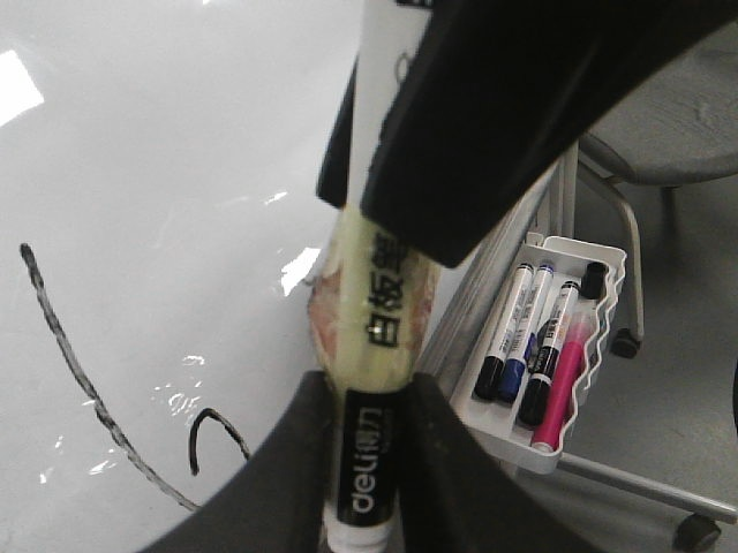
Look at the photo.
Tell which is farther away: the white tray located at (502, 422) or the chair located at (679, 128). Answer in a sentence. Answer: I think the chair.
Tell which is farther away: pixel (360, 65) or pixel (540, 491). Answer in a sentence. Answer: I think pixel (540, 491).
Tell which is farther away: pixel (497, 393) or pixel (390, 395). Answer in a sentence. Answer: I think pixel (497, 393).
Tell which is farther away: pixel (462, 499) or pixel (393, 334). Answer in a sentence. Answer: I think pixel (393, 334).
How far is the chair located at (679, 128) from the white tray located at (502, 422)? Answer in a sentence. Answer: My estimate is 77 centimeters.
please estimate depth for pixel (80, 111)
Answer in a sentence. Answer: The depth is 21 centimeters.
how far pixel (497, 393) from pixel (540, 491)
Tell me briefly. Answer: ~71 centimeters
